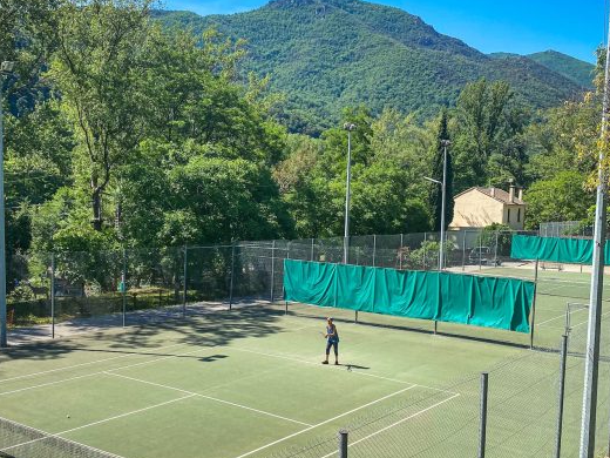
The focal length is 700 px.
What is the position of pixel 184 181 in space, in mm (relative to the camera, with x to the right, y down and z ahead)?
(-6298, -2479, 36356)

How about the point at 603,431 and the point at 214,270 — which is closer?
the point at 603,431

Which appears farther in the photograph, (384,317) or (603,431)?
(384,317)

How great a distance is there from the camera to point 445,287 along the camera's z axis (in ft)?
88.6

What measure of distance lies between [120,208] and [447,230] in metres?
37.7

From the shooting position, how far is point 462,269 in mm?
52466

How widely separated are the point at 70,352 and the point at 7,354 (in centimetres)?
208

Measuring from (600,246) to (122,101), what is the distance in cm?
3070

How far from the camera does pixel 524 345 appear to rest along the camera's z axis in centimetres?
2561

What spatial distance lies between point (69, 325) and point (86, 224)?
11512mm

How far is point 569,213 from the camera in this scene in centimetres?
7444

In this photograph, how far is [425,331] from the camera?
28.5 m

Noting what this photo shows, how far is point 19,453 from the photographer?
13282mm

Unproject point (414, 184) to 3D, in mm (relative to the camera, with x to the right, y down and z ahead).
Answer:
(11647, -4642, 75452)

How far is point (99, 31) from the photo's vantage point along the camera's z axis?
37544mm

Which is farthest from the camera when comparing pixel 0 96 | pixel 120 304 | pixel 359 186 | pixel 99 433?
pixel 359 186

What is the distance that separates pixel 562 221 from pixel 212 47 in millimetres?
42060

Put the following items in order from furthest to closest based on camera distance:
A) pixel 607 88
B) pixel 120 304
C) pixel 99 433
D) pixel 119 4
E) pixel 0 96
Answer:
1. pixel 119 4
2. pixel 120 304
3. pixel 0 96
4. pixel 99 433
5. pixel 607 88

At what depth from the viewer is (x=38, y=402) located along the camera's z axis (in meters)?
17.1

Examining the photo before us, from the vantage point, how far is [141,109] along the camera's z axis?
38.0 metres

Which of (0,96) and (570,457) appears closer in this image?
(570,457)

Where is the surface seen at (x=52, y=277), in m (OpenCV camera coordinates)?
(-9.71, 1.86, 26.22)

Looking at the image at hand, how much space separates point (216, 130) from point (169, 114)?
11.7 feet
